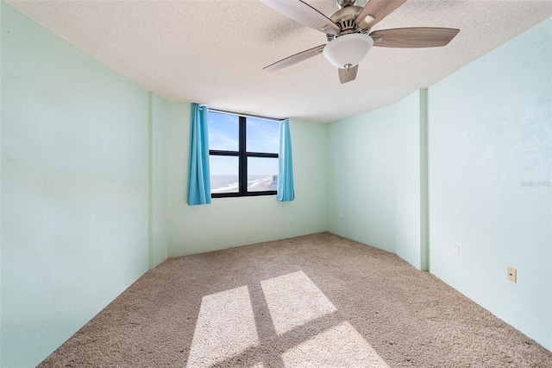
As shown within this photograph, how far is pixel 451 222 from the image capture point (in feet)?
6.81

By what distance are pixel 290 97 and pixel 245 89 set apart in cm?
59

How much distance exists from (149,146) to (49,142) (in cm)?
112

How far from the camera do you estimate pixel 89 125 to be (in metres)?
1.65

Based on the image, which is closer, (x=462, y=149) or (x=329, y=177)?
(x=462, y=149)

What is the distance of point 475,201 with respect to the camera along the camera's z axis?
182cm

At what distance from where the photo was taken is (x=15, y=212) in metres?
1.17

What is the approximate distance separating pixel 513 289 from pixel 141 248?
3.31 m

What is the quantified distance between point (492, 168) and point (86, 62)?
131 inches

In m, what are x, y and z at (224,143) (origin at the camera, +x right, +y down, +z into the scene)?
(-0.81, -0.63, 3.29)

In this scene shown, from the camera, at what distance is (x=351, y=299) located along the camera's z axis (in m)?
1.86

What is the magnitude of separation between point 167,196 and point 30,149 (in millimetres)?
1624

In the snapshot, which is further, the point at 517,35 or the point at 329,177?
the point at 329,177

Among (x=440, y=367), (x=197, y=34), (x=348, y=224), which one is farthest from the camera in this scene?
(x=348, y=224)

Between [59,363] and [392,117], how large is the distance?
3925 millimetres

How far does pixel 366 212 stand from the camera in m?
3.35

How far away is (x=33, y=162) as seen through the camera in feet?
4.11

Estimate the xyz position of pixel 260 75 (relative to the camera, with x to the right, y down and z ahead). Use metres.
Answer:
(-0.15, -1.05, 2.02)

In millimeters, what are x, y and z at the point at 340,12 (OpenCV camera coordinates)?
(320, -853, 1040)

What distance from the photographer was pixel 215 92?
7.98 ft

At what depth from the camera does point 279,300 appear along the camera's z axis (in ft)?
6.15

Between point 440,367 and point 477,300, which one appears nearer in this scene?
point 440,367

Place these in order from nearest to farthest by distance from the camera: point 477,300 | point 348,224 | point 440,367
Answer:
1. point 440,367
2. point 477,300
3. point 348,224
